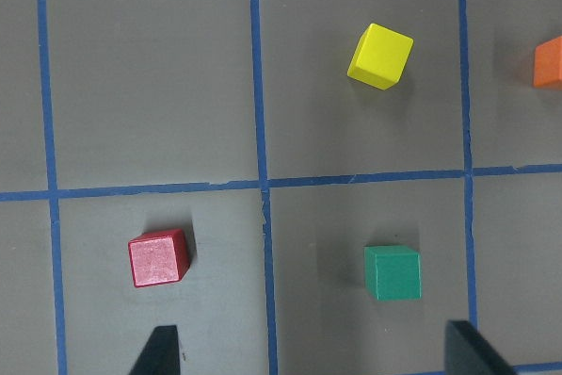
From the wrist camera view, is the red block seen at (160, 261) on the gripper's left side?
Yes

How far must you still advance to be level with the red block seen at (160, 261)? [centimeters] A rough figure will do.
About 28 cm

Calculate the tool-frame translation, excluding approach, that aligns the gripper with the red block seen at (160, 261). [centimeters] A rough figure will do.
Left: 13 cm, down: 6 cm

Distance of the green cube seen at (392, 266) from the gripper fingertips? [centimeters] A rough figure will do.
About 32 cm

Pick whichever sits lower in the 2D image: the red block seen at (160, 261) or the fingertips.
The fingertips

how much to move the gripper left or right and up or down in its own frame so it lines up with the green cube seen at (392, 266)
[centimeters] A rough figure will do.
Right: 11 cm, down: 7 cm

